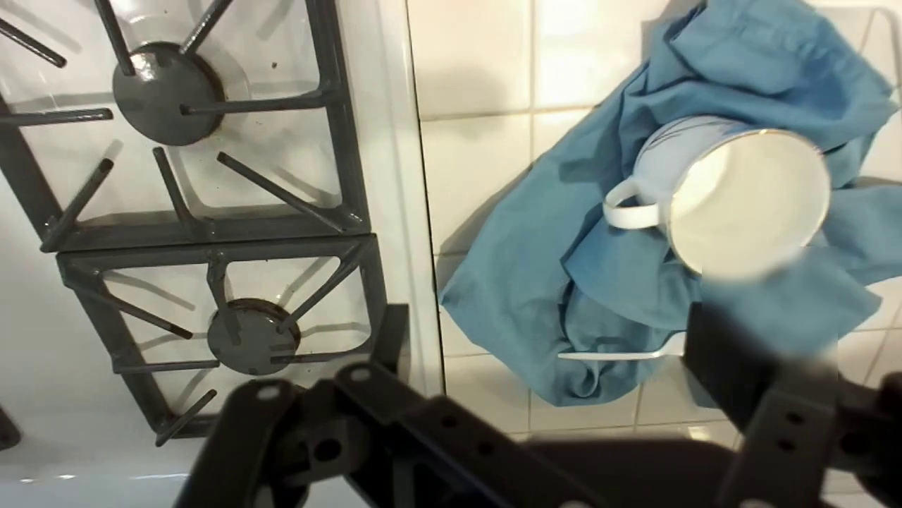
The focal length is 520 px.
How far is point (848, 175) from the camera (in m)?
0.382
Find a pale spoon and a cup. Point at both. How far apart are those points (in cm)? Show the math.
Pale spoon: pixel (614, 355), depth ≈ 46.5 cm
Cup: pixel (750, 202), depth ≈ 31.1 cm
Difference in the image plane ≈ 12.6 cm
Depth difference = 46.5 − 31.1 = 15.4 cm
Total distance = √(difference in the image plane² + depth difference²) = √(12.6² + 15.4²) = 19.9 cm
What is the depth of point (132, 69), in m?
0.355
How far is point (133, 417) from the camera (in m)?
0.564
